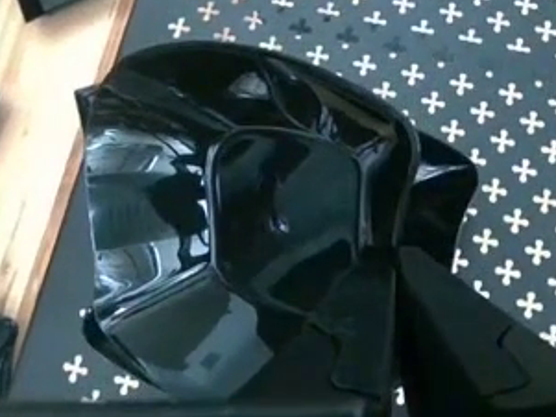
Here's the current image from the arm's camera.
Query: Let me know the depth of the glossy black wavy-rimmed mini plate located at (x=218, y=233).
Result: 117 mm.
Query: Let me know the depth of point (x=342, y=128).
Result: 111 mm.
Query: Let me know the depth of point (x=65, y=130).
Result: 370 mm.
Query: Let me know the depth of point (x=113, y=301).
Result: 121 mm.
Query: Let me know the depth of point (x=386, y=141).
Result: 109 mm.
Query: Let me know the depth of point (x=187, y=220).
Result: 119 mm.
